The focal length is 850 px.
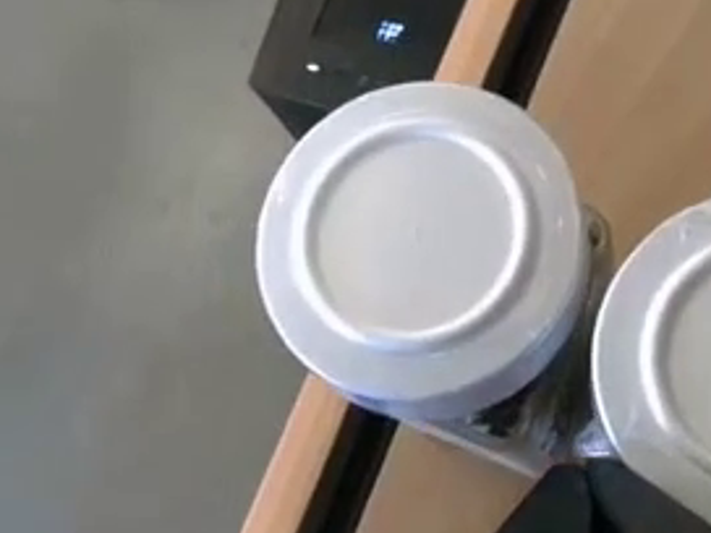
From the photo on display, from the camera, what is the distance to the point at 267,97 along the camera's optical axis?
2.233ft

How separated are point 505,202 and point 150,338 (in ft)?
3.78

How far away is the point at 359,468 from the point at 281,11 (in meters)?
0.54

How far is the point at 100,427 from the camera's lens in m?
1.20

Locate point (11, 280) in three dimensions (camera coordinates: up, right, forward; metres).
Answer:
(-0.025, -0.482, 1.309)

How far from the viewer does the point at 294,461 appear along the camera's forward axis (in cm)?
22.2

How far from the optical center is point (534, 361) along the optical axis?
0.351ft

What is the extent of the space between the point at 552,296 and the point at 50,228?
1.30 metres

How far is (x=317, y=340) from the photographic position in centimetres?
11.1

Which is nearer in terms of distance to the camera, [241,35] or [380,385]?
[380,385]

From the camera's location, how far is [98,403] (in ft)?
3.97

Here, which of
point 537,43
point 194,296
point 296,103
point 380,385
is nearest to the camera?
point 380,385

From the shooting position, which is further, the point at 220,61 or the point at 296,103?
the point at 220,61

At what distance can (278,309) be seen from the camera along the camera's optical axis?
0.11 meters

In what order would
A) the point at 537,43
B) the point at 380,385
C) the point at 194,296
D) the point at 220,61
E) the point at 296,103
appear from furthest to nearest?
1. the point at 220,61
2. the point at 194,296
3. the point at 296,103
4. the point at 537,43
5. the point at 380,385

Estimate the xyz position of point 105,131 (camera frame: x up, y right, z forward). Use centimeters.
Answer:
(19.3, -35.7, 134.4)

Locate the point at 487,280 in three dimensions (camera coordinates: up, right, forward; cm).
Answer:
(-0.2, 1.7, 10.7)

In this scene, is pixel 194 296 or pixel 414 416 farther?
pixel 194 296

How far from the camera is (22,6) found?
1464 millimetres

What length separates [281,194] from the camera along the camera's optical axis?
11.9 centimetres

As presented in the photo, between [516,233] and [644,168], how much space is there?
122mm

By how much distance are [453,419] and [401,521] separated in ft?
0.33

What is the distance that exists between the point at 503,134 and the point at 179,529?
1099 millimetres
